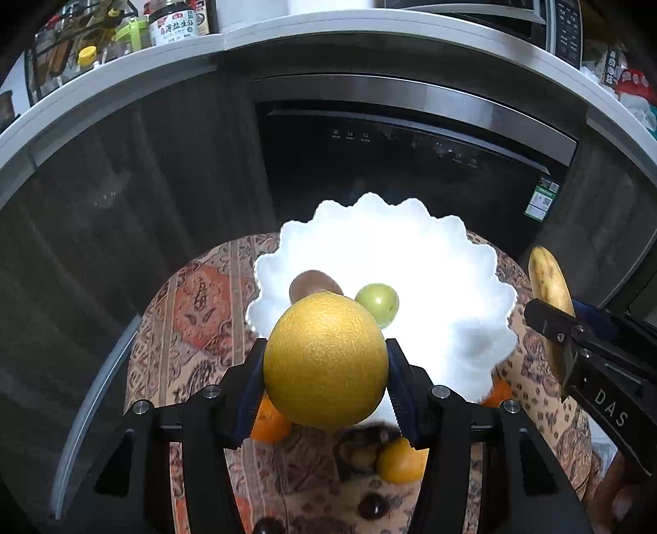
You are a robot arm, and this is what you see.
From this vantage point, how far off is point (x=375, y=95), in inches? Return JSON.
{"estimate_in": 12.6}
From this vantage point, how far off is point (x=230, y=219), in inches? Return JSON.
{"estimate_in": 21.4}
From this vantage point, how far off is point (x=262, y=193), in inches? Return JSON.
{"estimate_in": 23.0}
